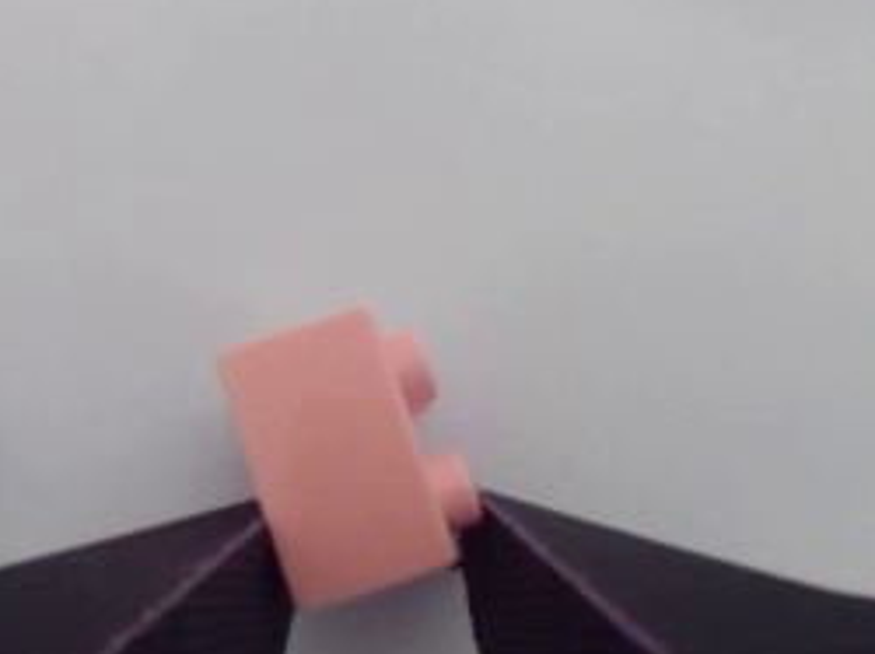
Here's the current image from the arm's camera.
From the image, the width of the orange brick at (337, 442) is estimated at 0.020 metres.
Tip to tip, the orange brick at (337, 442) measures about 0.032 metres.
